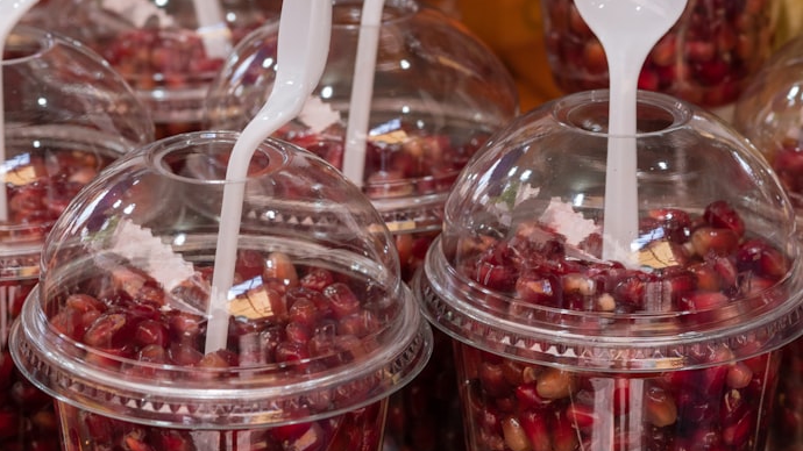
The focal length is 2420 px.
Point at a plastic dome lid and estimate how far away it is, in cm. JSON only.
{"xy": [172, 276], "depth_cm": 58.5}
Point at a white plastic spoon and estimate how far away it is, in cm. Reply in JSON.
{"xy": [282, 98], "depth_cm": 59.1}
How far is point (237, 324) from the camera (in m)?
0.573
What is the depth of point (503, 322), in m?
0.580
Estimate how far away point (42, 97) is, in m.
0.678
